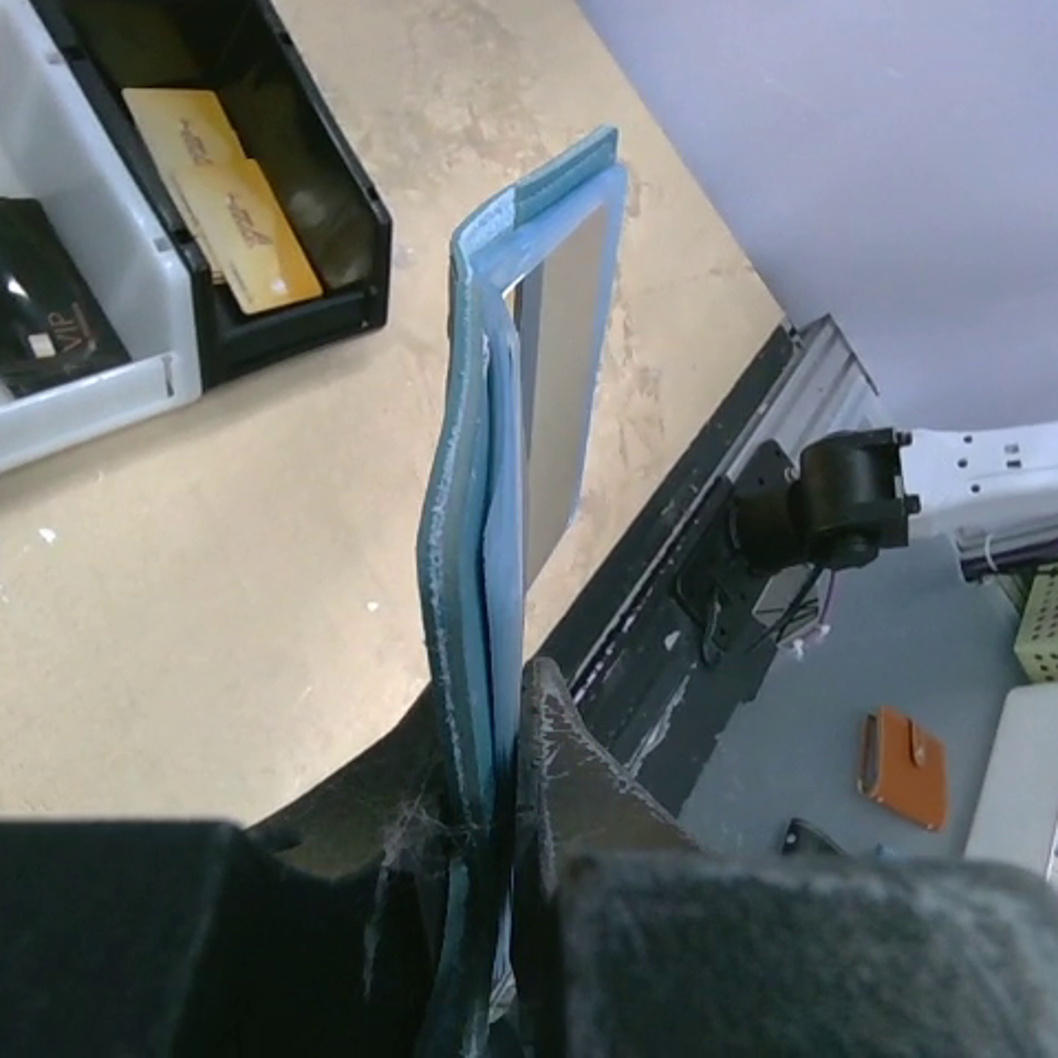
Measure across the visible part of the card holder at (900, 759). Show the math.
Physical size: about 8.1 cm
Edge pixels: (902, 715), (902, 814)
Size in pixels = 814 - 715 = 99 px
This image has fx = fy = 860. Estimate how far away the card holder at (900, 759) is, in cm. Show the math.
Distance from the camera = focal length * physical size / size in pixels = 860 * 8.1 / 99 = 70.4 cm
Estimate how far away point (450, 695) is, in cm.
9.0
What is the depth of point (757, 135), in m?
0.776
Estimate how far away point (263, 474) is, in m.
0.461
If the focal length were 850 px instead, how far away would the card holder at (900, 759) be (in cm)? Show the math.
Distance from the camera = focal length * physical size / size in pixels = 850 * 8.1 / 99 = 69.5 cm
